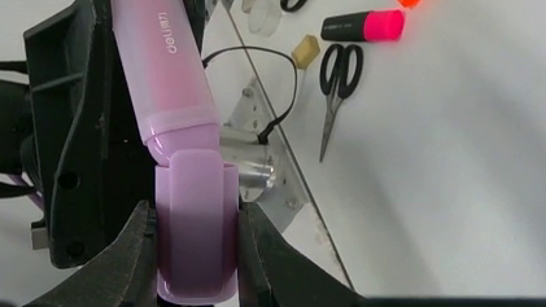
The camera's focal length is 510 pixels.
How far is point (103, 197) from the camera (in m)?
0.208
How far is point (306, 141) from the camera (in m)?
0.529
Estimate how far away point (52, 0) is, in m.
0.798
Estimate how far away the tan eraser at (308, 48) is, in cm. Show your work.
Real size ≈ 3.5 cm
Opposite edges: (296, 65), (316, 38)
Size in the image = √((316 - 296)² + (65 - 38)²) = 34 px
Depth = focal length · real size / size in the image = 510 · 3.5 / 34 = 52.5 cm
